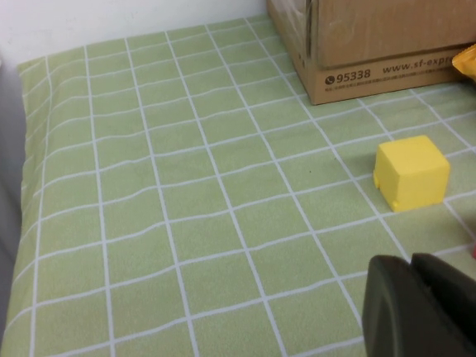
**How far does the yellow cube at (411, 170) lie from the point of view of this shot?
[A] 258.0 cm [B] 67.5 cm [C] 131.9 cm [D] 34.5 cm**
D

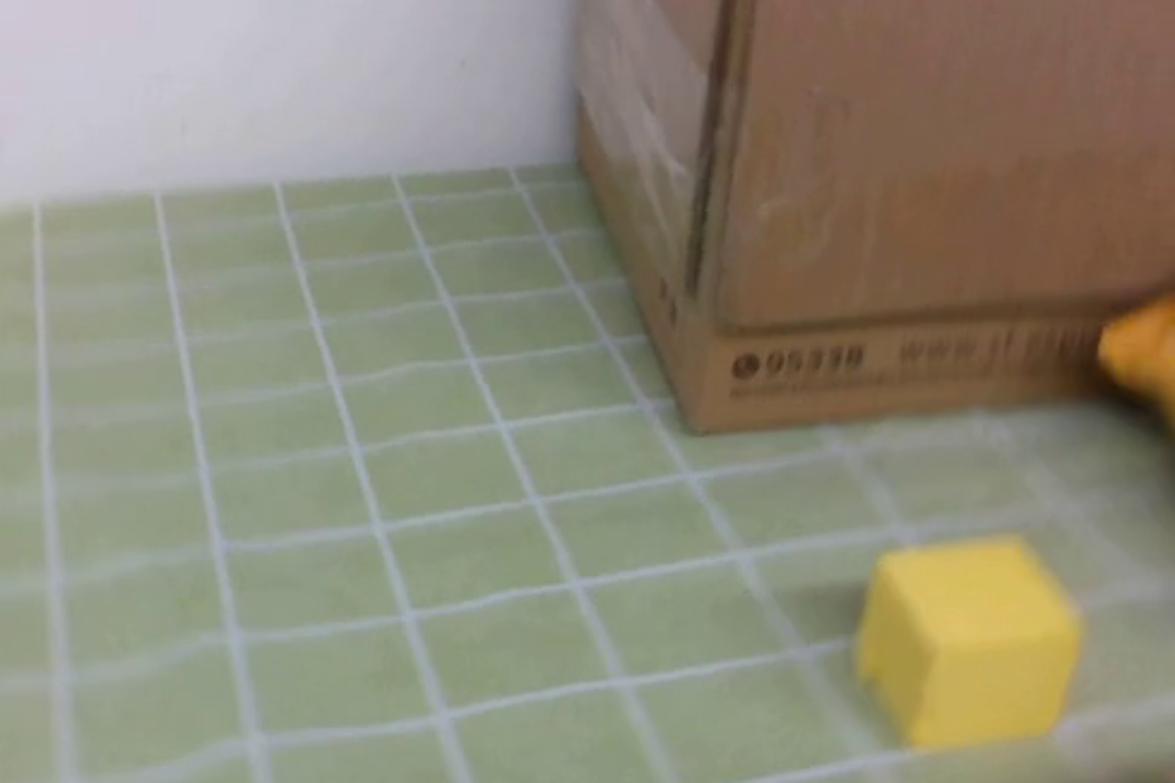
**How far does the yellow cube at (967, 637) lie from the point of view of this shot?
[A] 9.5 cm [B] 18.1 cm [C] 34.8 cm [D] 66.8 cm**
C

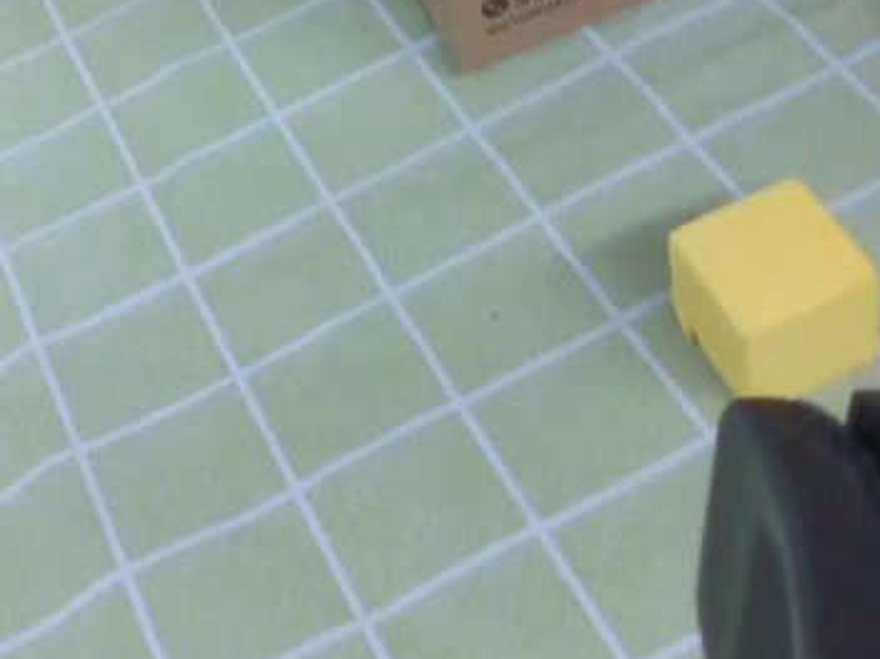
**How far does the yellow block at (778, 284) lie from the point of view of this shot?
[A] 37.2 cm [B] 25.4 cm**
A

